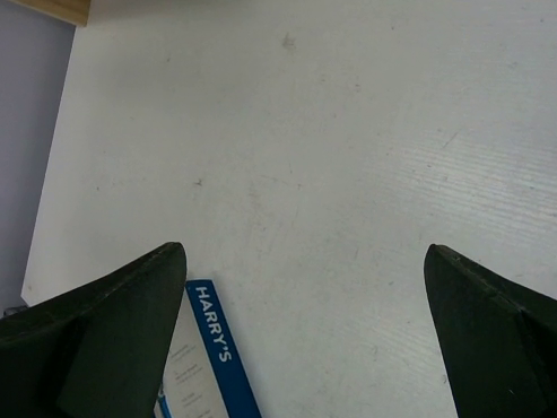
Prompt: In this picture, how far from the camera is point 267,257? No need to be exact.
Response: About 40 centimetres from the camera.

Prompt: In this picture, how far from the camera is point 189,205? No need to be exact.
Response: About 48 centimetres from the camera.

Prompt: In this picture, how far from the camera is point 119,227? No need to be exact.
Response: About 57 centimetres from the camera.

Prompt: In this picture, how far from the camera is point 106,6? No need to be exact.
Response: About 65 centimetres from the camera.

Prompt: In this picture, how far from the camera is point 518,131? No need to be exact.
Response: About 27 centimetres from the camera.

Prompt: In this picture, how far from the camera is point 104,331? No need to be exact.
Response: About 9 centimetres from the camera.

